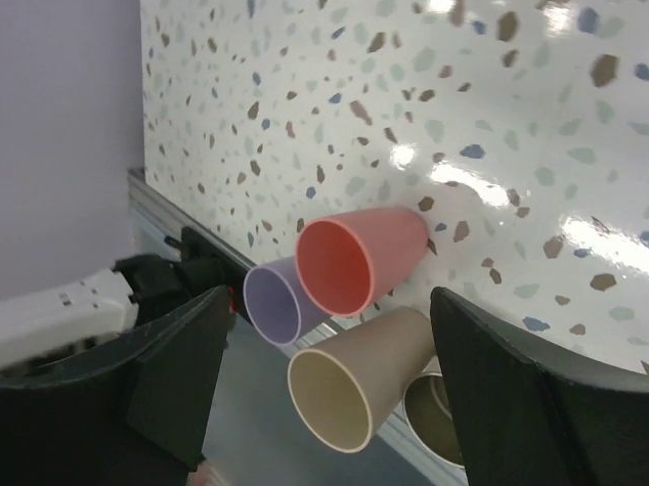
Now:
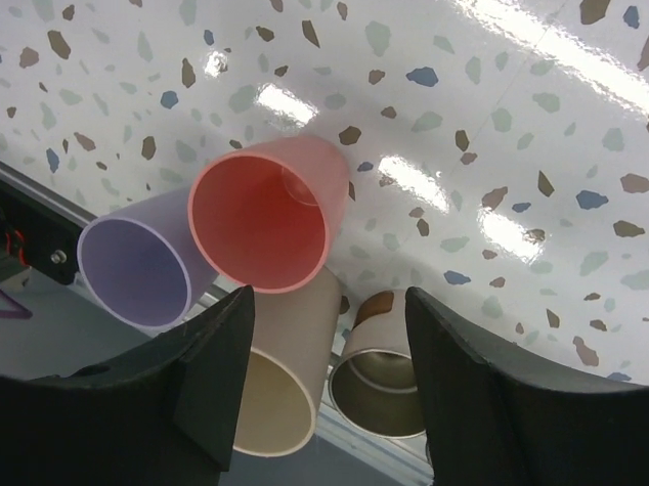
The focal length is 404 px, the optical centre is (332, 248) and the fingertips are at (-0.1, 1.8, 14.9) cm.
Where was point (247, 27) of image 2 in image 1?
[352, 138]
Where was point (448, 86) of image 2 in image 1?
[494, 156]
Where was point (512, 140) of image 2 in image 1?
[558, 192]
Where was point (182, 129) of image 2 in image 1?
[319, 211]
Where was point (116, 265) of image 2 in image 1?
[267, 303]
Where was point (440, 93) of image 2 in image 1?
[489, 162]
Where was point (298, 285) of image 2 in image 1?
[359, 311]
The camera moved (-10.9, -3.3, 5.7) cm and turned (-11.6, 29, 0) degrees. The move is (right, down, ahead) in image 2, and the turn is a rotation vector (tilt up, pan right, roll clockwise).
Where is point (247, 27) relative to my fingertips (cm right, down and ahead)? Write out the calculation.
In image 1: (352, 138)
Lens distortion: small
Corrected for the turn = (352, 138) rotated by (11.6, -29, 0) degrees = (124, 22)
Parallax in x = 124 - 247 = -123 px
Pixels from centre = 124 - 332 = -208 px
Depth = (focal length * move right - pixels from centre * move ahead) / parallax = (404 * (-10.9) - (-208) * 5.7) / (-123) = (-4403.6 - (-1185.6)) / (-123) = -3218 / (-123) = 26.2 cm
Right of the camera ≈ -5.6 cm
Down from the camera ≈ -14.6 cm
Offset = (right, down, depth) - fingertips = (-5.6, -14.6, 26.2) - (-0.1, 1.8, 14.9) = (-5.5, -16.4, 11.3) cm
Would the fingertips close on that exact spot? no
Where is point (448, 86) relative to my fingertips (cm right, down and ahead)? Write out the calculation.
In image 1: (494, 156)
Lens distortion: small
Corrected for the turn = (494, 156) rotated by (11.6, -29, 0) degrees = (284, 73)
Parallax in x = 284 - 448 = -164 px
Pixels from centre = 284 - 332 = -48 px
Depth = (focal length * move right - pixels from centre * move ahead) / parallax = (404 * (-10.9) - (-48) * 5.7) / (-164) = (-4403.6 - (-273.6)) / (-164) = -4130 / (-164) = 25.2 cm
Right of the camera = (x - centre x) * depth / focal length = (448 - 332) * 25.2 / 404 = 7.2 cm
Down from the camera = (y - centre y) * depth / focal length = (86 - 248) * 25.2 / 404 = -10.1 cm
Offset = (right, down, depth) - fingertips = (7.2, -10.1, 25.2) - (-0.1, 1.8, 14.9) = (7.3, -11.9, 10.3) cm
Would the fingertips close on that exact spot? no
